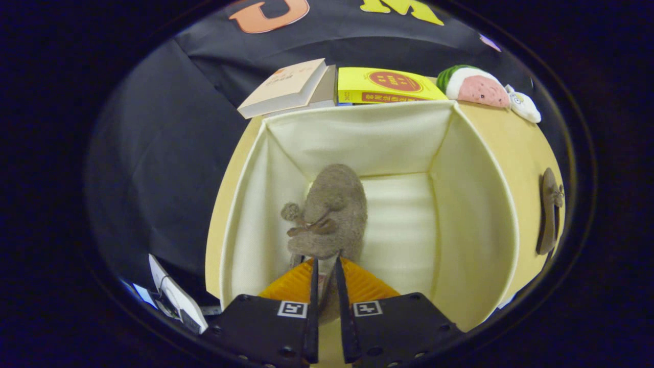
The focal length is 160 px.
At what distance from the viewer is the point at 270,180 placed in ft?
0.476

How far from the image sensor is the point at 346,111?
0.122m

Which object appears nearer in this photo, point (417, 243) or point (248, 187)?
point (248, 187)

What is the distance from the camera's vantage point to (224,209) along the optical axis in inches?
11.94

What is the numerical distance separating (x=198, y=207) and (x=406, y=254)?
0.825 metres

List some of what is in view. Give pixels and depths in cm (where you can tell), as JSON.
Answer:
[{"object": "tan book", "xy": [285, 87], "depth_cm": 26.9}, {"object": "open cream storage box", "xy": [475, 214]}, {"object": "grey-brown fuzzy shoe", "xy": [331, 209], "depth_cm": 16.3}, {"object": "yellow table", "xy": [516, 148]}, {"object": "yellow book", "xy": [383, 86], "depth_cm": 28.0}]

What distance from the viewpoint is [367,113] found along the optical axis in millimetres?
121

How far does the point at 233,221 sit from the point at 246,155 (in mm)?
334

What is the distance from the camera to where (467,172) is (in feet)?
0.355

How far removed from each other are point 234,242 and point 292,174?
11.5 cm

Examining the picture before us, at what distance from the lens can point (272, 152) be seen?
5.94 inches

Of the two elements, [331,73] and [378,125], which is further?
[331,73]

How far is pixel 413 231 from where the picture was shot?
0.633 feet

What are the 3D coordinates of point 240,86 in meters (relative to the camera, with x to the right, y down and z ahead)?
(-0.436, -0.550, 0.544)

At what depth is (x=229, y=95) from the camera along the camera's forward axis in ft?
1.879

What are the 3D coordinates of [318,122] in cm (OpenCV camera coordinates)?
(-1.2, -6.6, 13.7)

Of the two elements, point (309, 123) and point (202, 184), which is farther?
point (202, 184)

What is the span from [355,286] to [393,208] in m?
0.153
